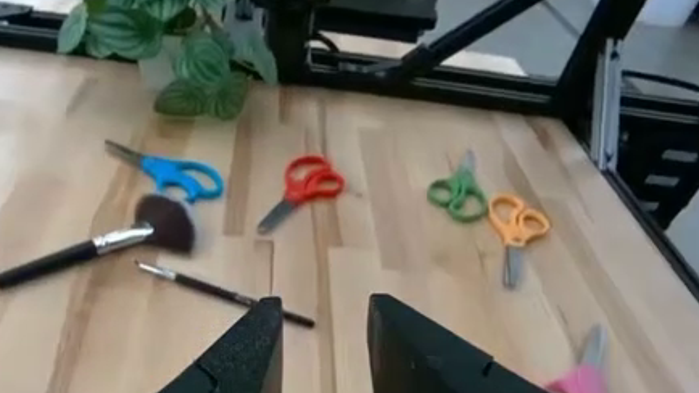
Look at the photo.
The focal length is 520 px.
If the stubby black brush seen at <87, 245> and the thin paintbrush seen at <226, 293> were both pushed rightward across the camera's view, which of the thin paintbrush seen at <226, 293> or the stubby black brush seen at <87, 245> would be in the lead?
The thin paintbrush.
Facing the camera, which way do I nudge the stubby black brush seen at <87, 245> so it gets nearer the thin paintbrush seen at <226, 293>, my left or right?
Left.
